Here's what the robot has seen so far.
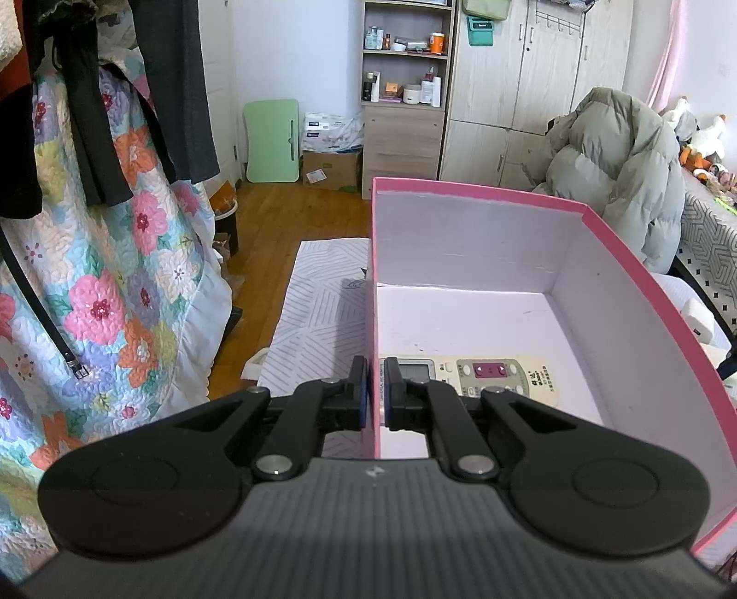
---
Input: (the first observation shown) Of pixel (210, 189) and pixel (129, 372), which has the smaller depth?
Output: Pretty sure it's pixel (129, 372).
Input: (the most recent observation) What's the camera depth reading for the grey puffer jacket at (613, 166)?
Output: Its depth is about 31.0 inches.
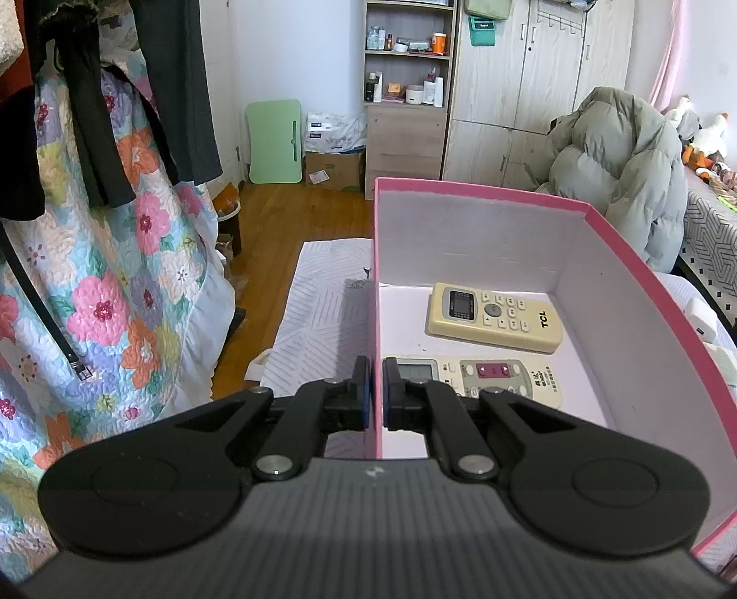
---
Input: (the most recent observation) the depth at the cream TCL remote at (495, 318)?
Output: The depth is 11.3 inches.
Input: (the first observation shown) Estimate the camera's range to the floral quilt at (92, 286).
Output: Roughly 19.8 inches from the viewpoint.
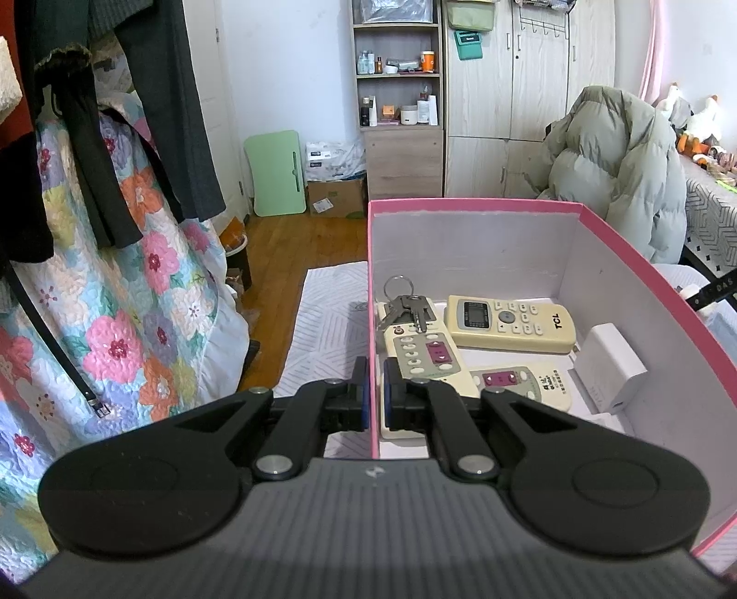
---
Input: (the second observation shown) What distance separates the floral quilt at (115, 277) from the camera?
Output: That's 22.4 inches.
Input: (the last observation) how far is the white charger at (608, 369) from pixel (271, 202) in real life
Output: Around 95.5 inches.
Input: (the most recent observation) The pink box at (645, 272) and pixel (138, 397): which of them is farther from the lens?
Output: It's pixel (138, 397).
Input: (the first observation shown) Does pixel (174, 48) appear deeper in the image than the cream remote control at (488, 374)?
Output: Yes.
